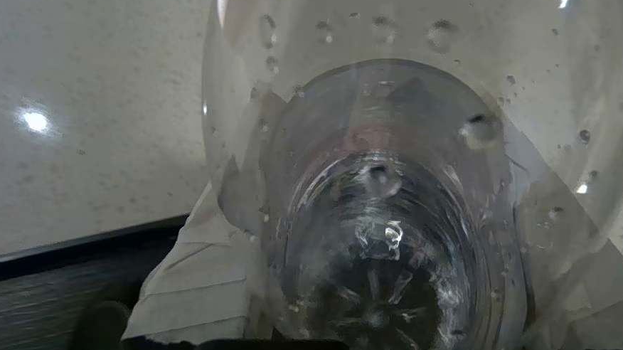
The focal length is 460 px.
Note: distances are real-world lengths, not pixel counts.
measured distance point (30,141) to point (114,280): 0.09 m
point (30,141) depth value: 0.24 m
spatial distance point (123,252) to point (581,76): 0.22 m
